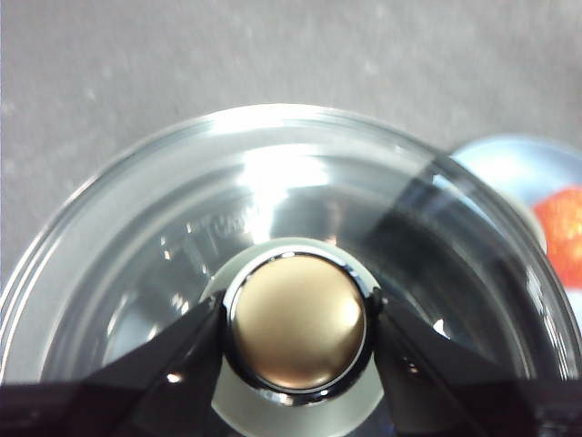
Relative to the camera, the knob at 296,320 sits at a depth of 4.4 inches.
Out of the surface at 476,96 and the surface at 207,309, closest to the camera is the surface at 207,309.
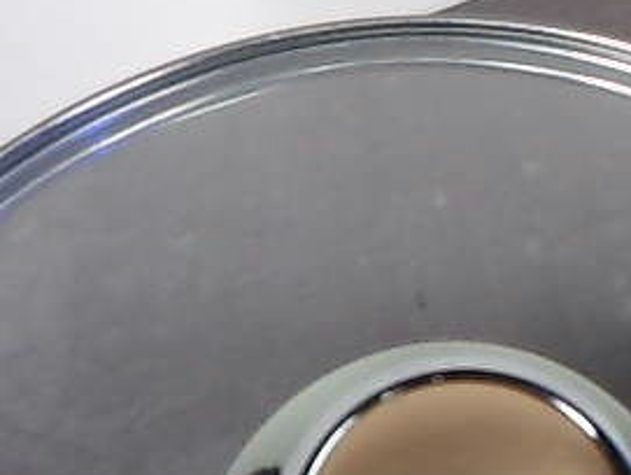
Relative to the camera, the surface at 513,322 sits at a depth of 23.3 inches.
Out of the surface at 115,71 and the surface at 154,380, closest to the camera is the surface at 154,380.
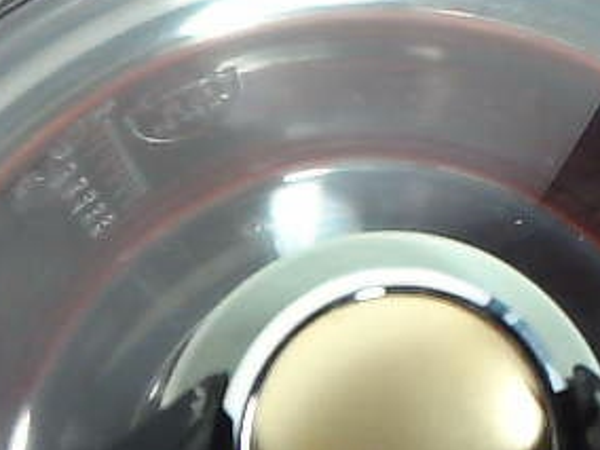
Relative to the camera, the lid at 343,186 sits at a depth of 8.9 inches.
Out of the surface at 324,115 and the surface at 400,400, closest to the camera is the surface at 400,400.
